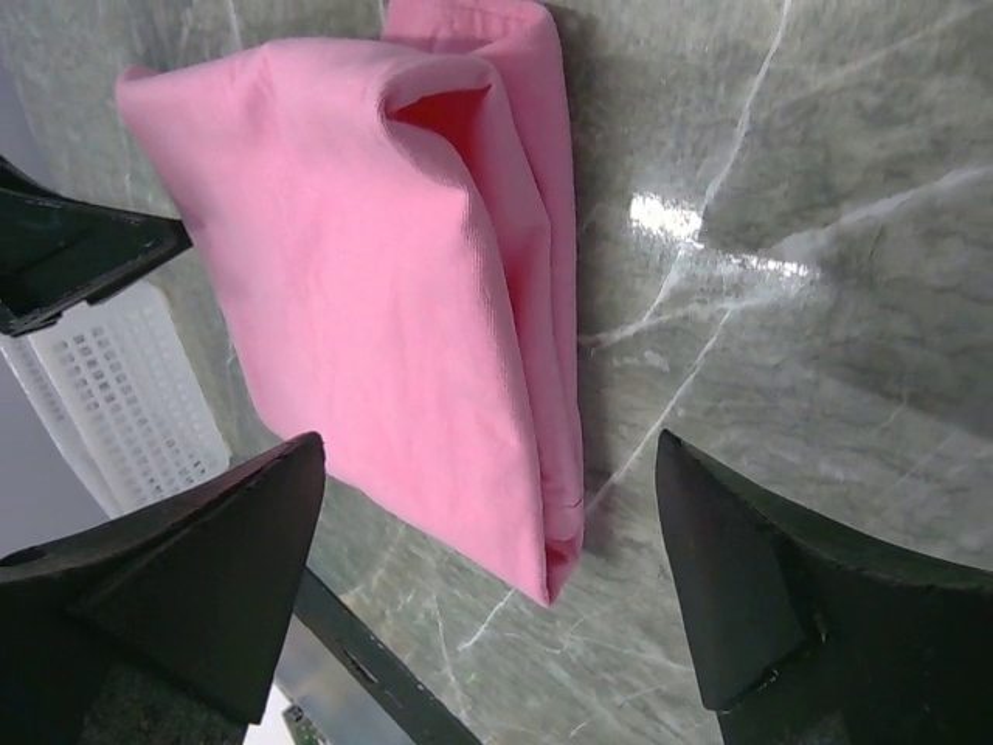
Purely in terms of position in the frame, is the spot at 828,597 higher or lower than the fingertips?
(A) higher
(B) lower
B
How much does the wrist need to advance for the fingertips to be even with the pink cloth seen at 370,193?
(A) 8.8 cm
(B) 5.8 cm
A
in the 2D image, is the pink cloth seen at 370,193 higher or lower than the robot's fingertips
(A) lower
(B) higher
B
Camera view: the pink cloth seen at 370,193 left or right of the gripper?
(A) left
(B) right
A
